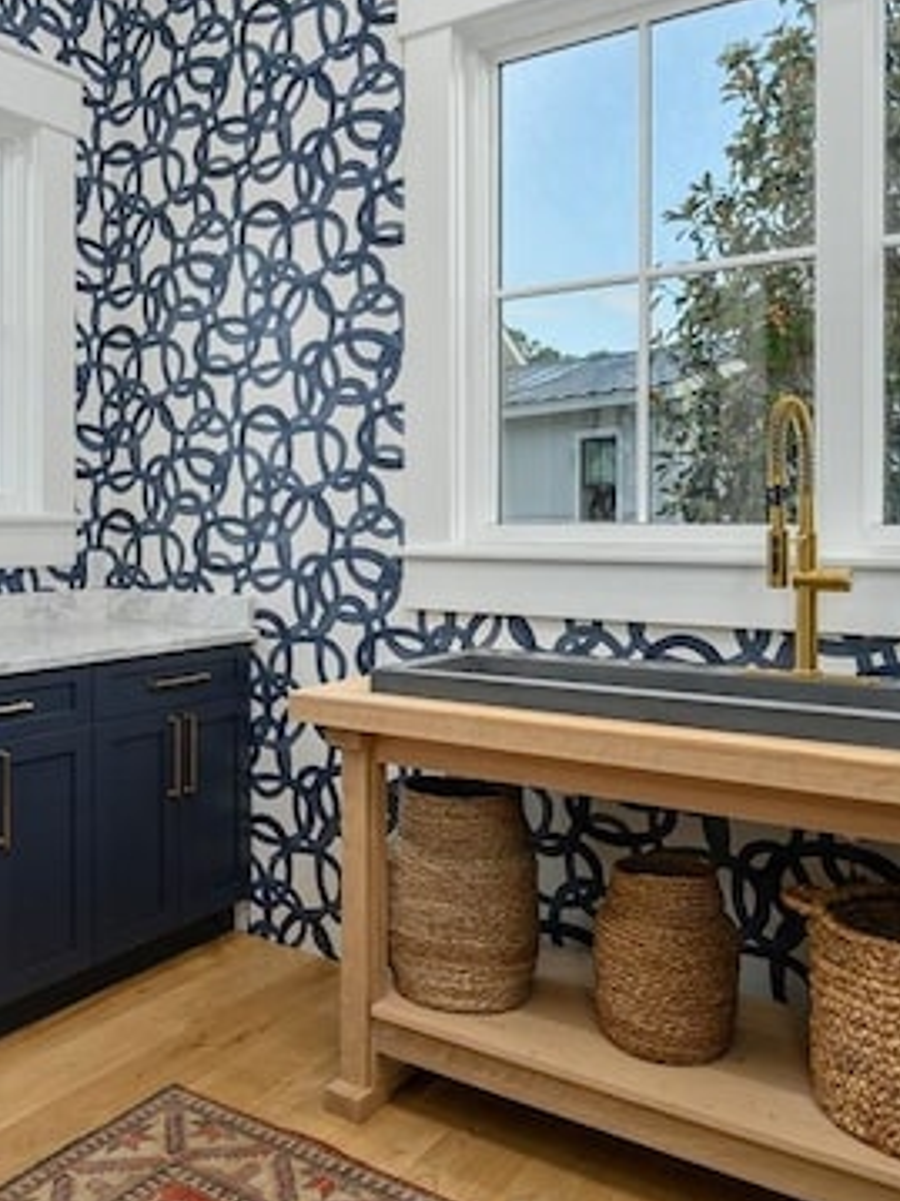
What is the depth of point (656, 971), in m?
1.89
